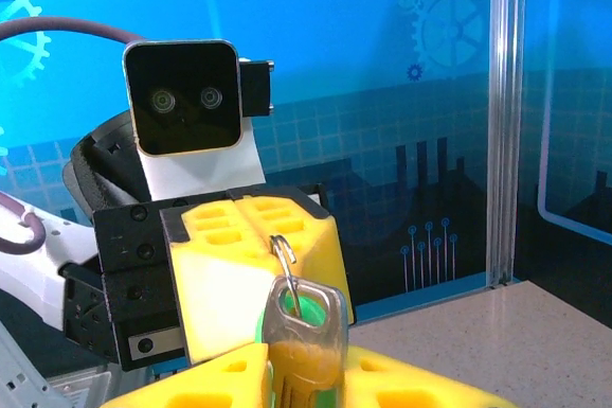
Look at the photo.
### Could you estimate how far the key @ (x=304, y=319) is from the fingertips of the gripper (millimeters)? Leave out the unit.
16

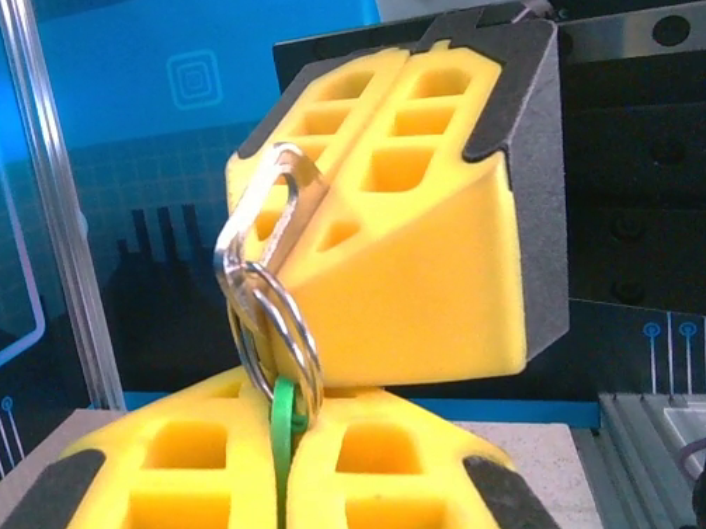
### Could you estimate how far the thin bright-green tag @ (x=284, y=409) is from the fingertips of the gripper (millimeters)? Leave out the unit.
23

